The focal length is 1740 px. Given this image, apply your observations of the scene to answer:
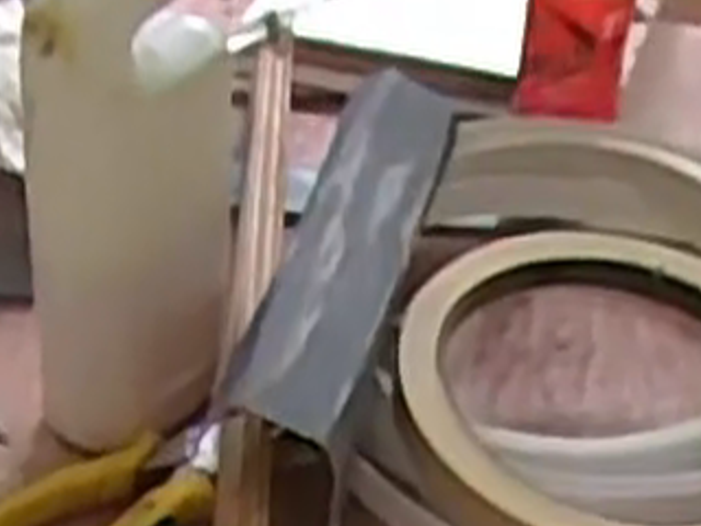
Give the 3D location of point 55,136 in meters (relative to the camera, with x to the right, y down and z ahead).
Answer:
(-0.115, -0.050, 0.682)

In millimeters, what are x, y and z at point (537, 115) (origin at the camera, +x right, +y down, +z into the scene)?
(92, -73, 888)

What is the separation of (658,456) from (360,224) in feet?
0.544

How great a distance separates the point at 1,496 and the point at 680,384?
320 millimetres

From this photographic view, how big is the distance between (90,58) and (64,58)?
16mm

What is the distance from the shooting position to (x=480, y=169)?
2.928ft

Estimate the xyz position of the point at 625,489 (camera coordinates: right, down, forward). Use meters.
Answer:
(0.112, 0.093, 0.720)

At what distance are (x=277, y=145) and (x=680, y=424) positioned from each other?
0.257 meters

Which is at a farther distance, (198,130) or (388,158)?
(388,158)

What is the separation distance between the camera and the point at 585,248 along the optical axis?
797mm

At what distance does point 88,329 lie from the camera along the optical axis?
757mm

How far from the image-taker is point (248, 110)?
1015 mm

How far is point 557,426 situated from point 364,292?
0.108 m

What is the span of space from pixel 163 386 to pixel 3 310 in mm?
109

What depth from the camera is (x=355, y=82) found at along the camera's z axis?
1.043m

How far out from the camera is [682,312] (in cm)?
82.6

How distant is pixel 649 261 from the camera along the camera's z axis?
801mm

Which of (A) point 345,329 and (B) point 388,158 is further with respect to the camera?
(B) point 388,158

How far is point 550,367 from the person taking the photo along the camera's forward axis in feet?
2.726

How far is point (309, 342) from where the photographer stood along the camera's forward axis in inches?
27.05
